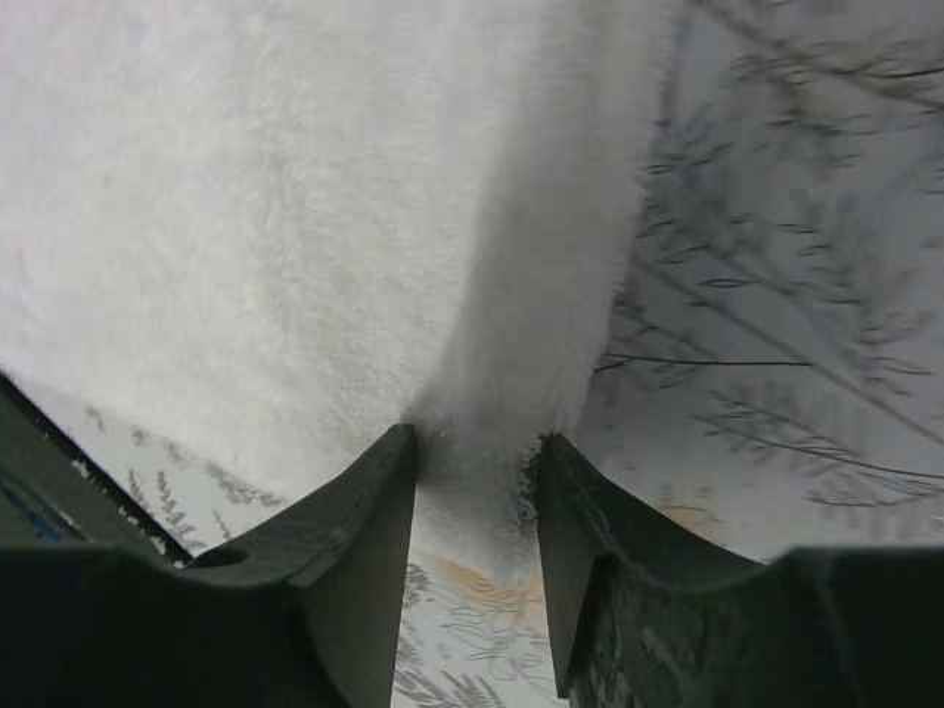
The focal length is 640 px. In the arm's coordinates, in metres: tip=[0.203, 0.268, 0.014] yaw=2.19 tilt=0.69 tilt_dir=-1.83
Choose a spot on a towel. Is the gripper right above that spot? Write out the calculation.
Towel: at (285, 199)
Spot straight below the gripper: (484, 425)
Offset right in the image ≈ -0.059 m
Offset up in the image ≈ 0.050 m
Image right, in the arm's axes = (cos(yaw), sin(yaw)) = (cos(2.19), sin(2.19)) = (-0.580, 0.814)
Image up, in the arm's axes = (-sin(yaw), cos(yaw)) = (-0.814, -0.580)
Move = offset right * image right + offset up * image up = -0.059 * (-0.580, 0.814) + 0.050 * (-0.814, -0.580) = (-0.006, -0.077) m
Target = tip + move = (0.203, 0.268) + (-0.006, -0.077) = (0.197, 0.191) m
Distance to move = sqrt((-0.006)^2 + (-0.077)^2) = 0.077 m
Lined up (within 0.02 m)? 0.077 >= 0.02, so no
